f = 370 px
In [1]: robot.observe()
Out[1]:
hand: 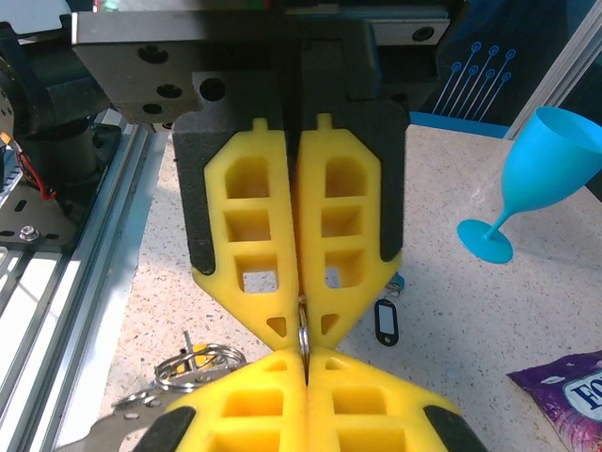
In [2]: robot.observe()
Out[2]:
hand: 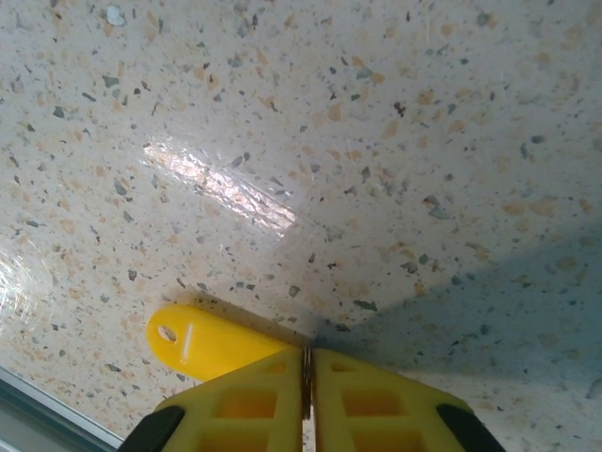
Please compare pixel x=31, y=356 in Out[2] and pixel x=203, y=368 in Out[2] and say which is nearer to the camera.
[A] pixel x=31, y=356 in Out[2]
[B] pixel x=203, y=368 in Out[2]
B
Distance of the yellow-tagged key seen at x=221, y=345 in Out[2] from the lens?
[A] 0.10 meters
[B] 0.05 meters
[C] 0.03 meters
A
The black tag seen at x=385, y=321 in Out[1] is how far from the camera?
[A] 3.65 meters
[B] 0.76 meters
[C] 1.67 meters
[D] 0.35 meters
D
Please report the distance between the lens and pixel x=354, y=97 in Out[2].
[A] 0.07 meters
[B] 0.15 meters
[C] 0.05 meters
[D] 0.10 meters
A
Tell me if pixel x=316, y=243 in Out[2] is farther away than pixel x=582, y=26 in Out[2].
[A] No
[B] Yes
B
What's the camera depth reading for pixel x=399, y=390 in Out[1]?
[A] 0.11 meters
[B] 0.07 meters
B
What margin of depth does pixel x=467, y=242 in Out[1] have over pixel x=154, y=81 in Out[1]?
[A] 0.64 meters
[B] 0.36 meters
B
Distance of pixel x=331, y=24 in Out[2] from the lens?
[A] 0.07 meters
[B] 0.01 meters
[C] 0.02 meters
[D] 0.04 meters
A
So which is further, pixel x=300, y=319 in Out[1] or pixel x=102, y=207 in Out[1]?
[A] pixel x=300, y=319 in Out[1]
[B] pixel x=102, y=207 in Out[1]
B
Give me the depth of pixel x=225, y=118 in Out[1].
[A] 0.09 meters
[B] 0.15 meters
A
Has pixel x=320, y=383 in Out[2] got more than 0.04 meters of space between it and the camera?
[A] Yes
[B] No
A
